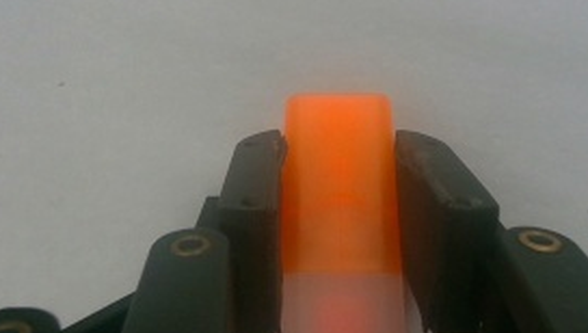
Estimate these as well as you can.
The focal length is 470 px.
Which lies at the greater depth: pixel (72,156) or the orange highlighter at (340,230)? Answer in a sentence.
Comparing pixel (72,156) with the orange highlighter at (340,230), the object at greater depth is pixel (72,156).

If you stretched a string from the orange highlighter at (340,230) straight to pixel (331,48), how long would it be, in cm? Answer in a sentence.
The distance from the orange highlighter at (340,230) to pixel (331,48) is 5.9 centimetres.

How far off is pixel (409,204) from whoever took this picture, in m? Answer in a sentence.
Pixel (409,204) appears at a camera distance of 0.089 metres.

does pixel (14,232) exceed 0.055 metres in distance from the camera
yep

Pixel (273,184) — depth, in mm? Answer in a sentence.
Pixel (273,184) has a depth from the camera of 84 millimetres.

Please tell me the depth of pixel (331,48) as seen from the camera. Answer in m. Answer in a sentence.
The estimated depth of pixel (331,48) from the camera is 0.130 metres.

